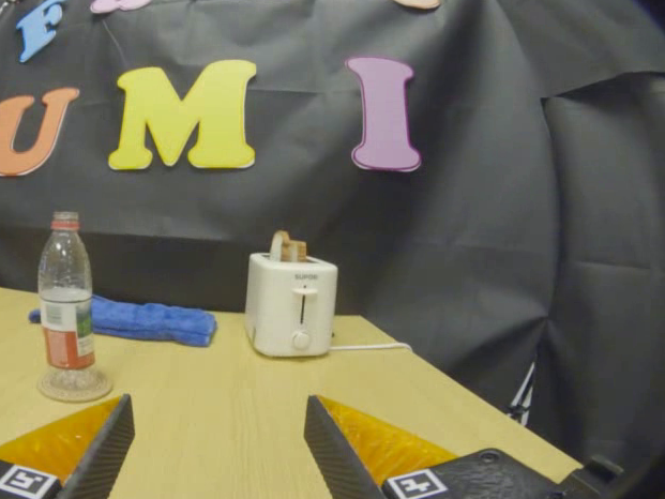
Q: Next: the white toaster at (x=290, y=305) or pixel (x=40, y=438), which is closer to the camera?
A: Pixel (x=40, y=438)
Q: What is the distance between the blue cloth at (x=147, y=323) and the wooden table at (x=223, y=436), measured point to point?
A: About 12.6 in
Q: the depth at the bottle at (x=65, y=306)?
A: About 10.3 in
Q: Tell which is farther away: the blue cloth at (x=147, y=323) or the wooden table at (x=223, y=436).
A: The blue cloth
Q: How far does the bottle at (x=65, y=306) sit from the white toaster at (x=290, y=305)?
A: About 12.2 in
Q: Quick one: depth of pixel (x=416, y=313)?
A: About 29.6 in
